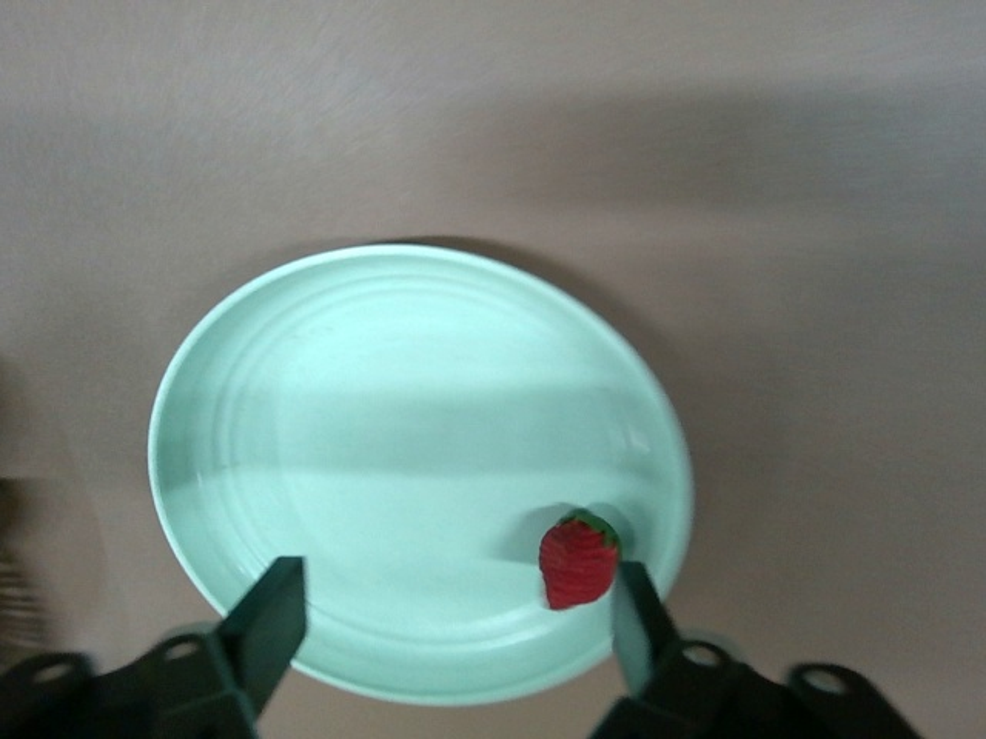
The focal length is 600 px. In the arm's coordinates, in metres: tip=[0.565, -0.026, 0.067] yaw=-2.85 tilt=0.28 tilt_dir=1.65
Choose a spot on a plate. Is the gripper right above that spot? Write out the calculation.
Plate: at (389, 414)
Going straight down, the gripper lands at: (481, 474)
Gap right in the image ≈ -0.033 m
Gap up in the image ≈ 0.025 m
Image right, in the arm's axes = (cos(yaw), sin(yaw)) = (cos(-2.85), sin(-2.85)) = (-0.958, -0.287)
Image up, in the arm's axes = (-sin(yaw), cos(yaw)) = (0.287, -0.958)
Move = gap right × image right + gap up × image up = -0.033 × (-0.958, -0.287) + 0.025 × (0.287, -0.958) = (0.039, -0.014) m
New position = tip + move = (0.565, -0.026) + (0.039, -0.014) = (0.604, -0.040) m
Length of the move = √(0.039² + (-0.014)²) = 0.041 m
Lined up (within 0.02 m)? 0.041 ≥ 0.02, so no
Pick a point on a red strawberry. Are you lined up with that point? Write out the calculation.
Red strawberry: at (580, 547)
Going straight down, the gripper lands at: (481, 474)
Gap right in the image ≈ 0.038 m
Gap up in the image ≈ -0.018 m
Image right, in the arm's axes = (cos(yaw), sin(yaw)) = (cos(-2.85), sin(-2.85)) = (-0.958, -0.287)
Image up, in the arm's axes = (-sin(yaw), cos(yaw)) = (0.287, -0.958)
Move = gap right × image right + gap up × image up = 0.038 × (-0.958, -0.287) + (-0.018) × (0.287, -0.958) = (-0.042, 0.006) m
New position = tip + move = (0.565, -0.026) + (-0.042, 0.006) = (0.523, -0.020) m
Length of the move = √((-0.042)² + 0.006²) = 0.042 m
Lined up (within 0.02 m)? 0.042 ≥ 0.02, so no
